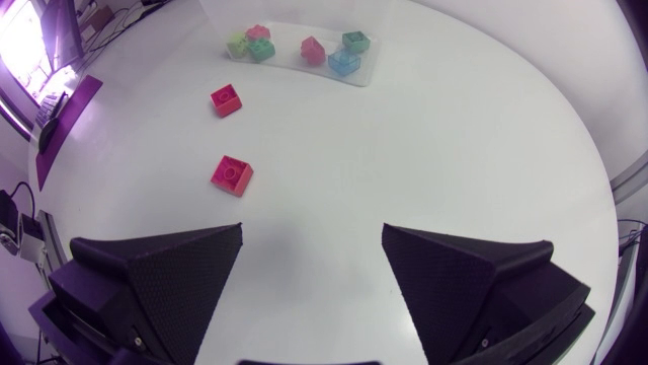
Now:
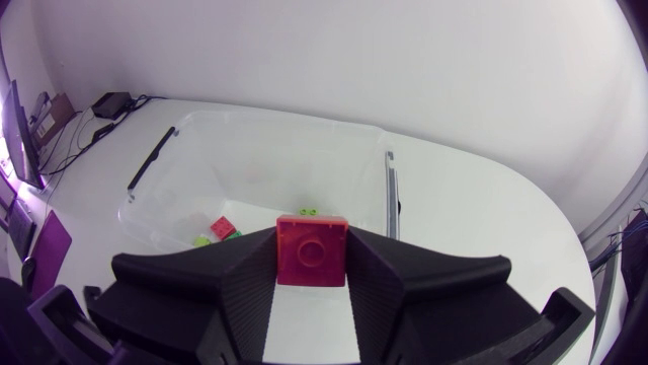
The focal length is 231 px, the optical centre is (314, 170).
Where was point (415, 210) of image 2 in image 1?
[450, 54]
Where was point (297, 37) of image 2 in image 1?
out of view
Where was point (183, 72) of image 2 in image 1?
out of view
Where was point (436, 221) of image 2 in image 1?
[471, 68]
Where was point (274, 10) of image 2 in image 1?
out of view
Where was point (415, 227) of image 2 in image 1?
[450, 64]
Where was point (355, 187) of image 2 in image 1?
out of view
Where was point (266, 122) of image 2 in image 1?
out of view
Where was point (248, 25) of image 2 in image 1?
out of view
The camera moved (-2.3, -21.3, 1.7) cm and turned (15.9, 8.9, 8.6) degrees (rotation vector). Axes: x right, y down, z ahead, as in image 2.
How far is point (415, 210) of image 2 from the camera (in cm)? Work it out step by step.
In image 1: (450, 54)
Lens distortion: too large to triangulate
Depth ≈ 39.3 cm
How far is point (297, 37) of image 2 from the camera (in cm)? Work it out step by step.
In image 1: out of view, so can't triangulate
Depth ≈ 43.2 cm
